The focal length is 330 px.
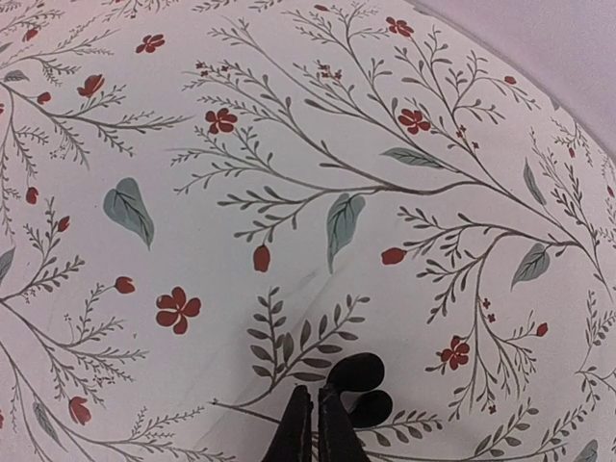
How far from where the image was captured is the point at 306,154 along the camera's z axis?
134mm

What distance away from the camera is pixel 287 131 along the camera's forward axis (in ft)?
0.448

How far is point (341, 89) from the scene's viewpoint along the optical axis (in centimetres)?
14.7

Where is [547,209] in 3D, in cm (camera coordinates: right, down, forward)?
(12.6, -1.0, 14.2)

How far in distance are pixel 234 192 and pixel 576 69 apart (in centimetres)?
24.7

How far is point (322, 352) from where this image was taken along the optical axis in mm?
111

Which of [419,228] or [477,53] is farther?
[477,53]

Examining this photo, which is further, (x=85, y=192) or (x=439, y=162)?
(x=439, y=162)

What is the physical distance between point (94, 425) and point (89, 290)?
0.054 meters

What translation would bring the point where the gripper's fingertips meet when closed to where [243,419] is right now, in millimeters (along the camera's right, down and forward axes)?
(-25, 14, 7)

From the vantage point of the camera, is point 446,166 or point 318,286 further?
point 446,166

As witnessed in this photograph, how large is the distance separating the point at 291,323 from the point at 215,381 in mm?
34

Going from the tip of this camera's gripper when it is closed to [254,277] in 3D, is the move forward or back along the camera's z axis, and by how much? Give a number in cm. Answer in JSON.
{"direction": "forward", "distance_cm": 2.3}

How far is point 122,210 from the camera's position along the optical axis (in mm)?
118

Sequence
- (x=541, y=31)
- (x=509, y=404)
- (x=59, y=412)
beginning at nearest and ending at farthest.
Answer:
(x=59, y=412), (x=509, y=404), (x=541, y=31)

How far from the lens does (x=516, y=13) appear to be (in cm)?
16.3

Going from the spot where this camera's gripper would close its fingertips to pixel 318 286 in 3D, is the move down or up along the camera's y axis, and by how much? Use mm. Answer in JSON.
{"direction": "up", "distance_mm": 32}

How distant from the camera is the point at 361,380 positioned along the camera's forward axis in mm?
106

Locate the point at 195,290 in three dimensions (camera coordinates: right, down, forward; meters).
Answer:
(-0.041, 0.022, 0.112)

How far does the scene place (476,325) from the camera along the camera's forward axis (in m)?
0.119

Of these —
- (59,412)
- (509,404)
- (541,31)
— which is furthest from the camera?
(541,31)

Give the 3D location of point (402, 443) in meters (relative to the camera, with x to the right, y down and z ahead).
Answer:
(0.035, 0.081, 0.102)

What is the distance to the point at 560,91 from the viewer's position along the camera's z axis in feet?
0.591

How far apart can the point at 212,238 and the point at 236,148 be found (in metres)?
0.039

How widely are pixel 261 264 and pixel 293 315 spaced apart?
22 mm

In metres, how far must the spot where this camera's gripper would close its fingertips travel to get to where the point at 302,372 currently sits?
0.015

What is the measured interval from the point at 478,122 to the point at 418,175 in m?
0.056
